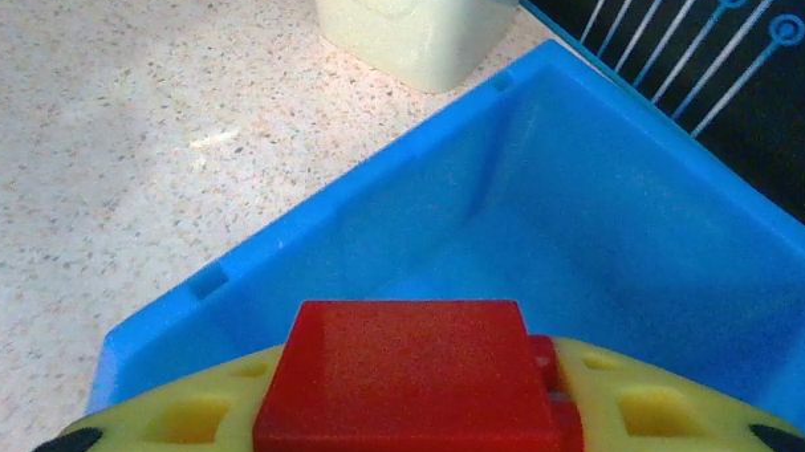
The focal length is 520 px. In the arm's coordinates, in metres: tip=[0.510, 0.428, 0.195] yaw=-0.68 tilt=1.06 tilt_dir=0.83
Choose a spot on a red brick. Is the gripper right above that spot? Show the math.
Red brick: at (398, 385)
Going straight down, the gripper lands at: (420, 370)
Gap right in the image ~ -0.005 m
Gap up in the image ~ -0.008 m
Image right, in the arm's axes = (cos(yaw), sin(yaw)) = (cos(-0.68), sin(-0.68)) = (0.778, -0.629)
Image up, in the arm's axes = (-sin(yaw), cos(yaw)) = (0.629, 0.778)
Move = gap right * image right + gap up * image up = -0.005 * (0.778, -0.629) + (-0.008) * (0.629, 0.778) = (-0.009, -0.003) m
New position = tip + move = (0.510, 0.428) + (-0.009, -0.003) = (0.501, 0.425) m
Distance to move = sqrt((-0.009)**2 + (-0.003)**2) = 0.009 m
Lined up (within 0.02 m)? 0.009 < 0.02, so yes
